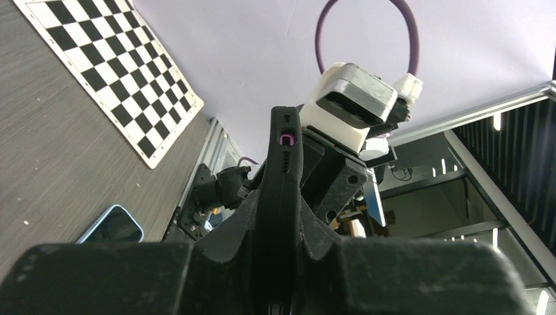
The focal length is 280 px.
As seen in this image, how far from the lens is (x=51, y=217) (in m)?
0.36

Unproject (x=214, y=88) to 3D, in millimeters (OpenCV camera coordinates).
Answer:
(-187, -204, 828)

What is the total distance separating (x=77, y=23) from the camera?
498 mm

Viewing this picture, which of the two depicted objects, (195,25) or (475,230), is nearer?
(195,25)

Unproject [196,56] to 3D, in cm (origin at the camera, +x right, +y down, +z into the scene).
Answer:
(-22.3, -27.8, 77.0)

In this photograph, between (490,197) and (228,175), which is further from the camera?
(490,197)

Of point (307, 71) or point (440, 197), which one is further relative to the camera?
point (440, 197)

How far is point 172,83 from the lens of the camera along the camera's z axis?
721 millimetres

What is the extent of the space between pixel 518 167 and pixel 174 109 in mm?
4194

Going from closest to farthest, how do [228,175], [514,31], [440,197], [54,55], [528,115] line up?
[54,55], [228,175], [514,31], [528,115], [440,197]

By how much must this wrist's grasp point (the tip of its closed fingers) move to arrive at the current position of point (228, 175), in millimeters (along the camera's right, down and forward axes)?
(-102, 19, 454)

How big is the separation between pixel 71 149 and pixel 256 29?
50.7cm

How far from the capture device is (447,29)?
705 millimetres

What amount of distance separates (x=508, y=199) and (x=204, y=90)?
14.738 ft

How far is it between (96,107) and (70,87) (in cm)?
4.7

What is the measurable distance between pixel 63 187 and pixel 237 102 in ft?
1.77

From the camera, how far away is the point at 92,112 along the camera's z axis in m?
0.47

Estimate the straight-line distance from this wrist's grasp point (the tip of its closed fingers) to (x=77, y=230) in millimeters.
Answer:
371

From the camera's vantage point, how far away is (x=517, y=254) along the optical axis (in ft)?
11.61

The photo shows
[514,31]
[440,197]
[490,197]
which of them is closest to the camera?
[514,31]

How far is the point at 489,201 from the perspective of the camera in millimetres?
3885

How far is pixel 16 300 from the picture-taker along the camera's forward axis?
0.03m

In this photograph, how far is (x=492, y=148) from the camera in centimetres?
388.1

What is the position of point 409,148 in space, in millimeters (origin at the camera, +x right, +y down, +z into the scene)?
(482, -35, 1033)

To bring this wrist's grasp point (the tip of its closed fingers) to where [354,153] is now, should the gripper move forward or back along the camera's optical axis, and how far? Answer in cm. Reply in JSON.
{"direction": "forward", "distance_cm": 7.5}

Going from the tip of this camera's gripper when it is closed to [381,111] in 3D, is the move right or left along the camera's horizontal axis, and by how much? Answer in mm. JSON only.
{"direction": "right", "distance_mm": 70}

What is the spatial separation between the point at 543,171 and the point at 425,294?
408.2cm
